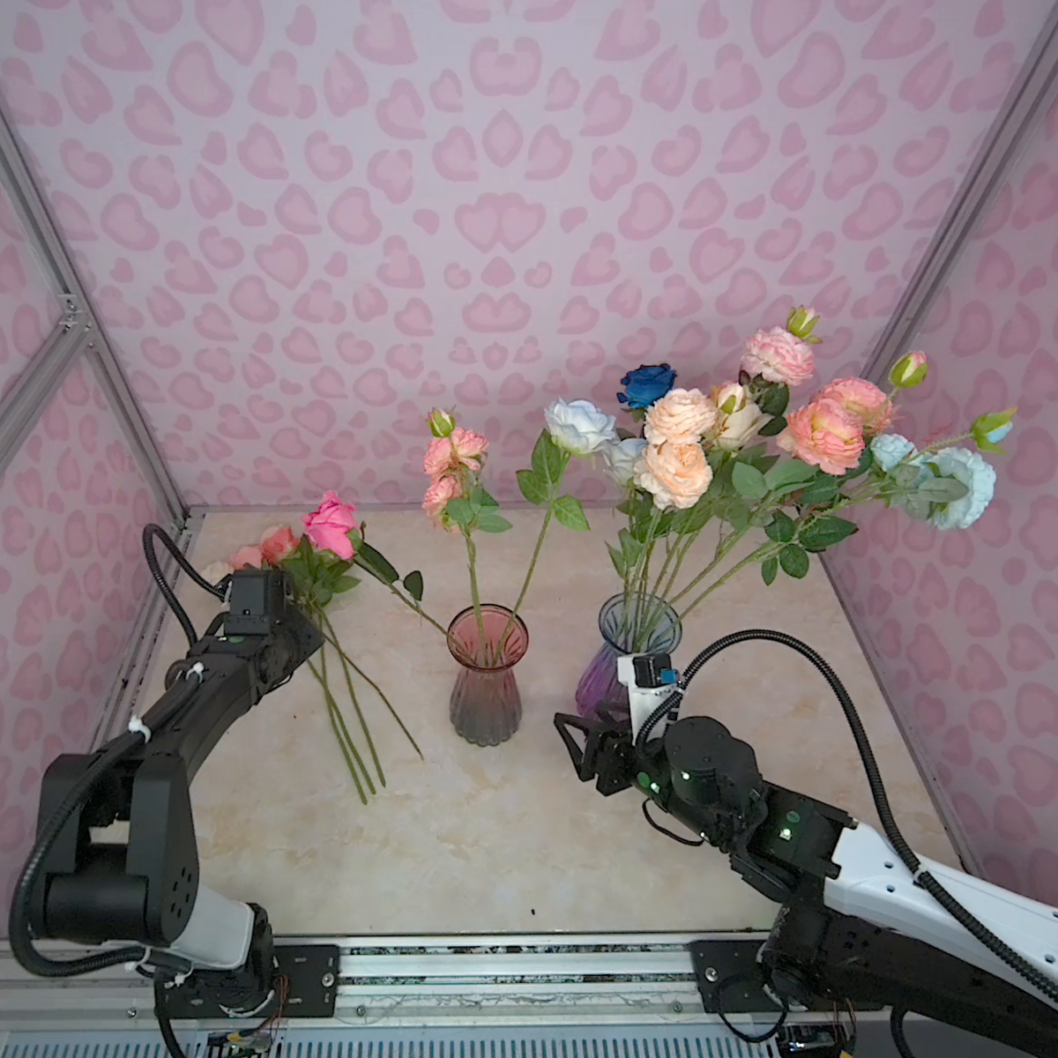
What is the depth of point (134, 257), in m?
0.91
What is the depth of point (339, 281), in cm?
94.9
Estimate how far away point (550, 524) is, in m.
0.75
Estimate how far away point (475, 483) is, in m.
0.76
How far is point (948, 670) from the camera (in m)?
0.93
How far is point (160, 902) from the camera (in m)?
0.44
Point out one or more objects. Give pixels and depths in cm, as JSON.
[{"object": "peach rose stem", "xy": [674, 473], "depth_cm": 66.6}, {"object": "dark blue artificial rose", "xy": [641, 386], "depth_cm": 76.1}, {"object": "pink carnation double stem", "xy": [771, 358], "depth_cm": 67.6}, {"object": "pink green carnation stem", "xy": [836, 432], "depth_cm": 60.5}, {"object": "diagonal aluminium frame bar", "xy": [61, 347], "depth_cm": 88.6}]
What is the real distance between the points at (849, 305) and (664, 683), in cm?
69.8
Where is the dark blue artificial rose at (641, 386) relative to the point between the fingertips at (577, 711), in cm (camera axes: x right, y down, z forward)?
7.4, -37.6, -0.4
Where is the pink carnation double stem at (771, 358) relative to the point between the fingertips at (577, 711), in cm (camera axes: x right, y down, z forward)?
18.4, -38.2, -8.9
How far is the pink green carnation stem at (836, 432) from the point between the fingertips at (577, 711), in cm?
39.3
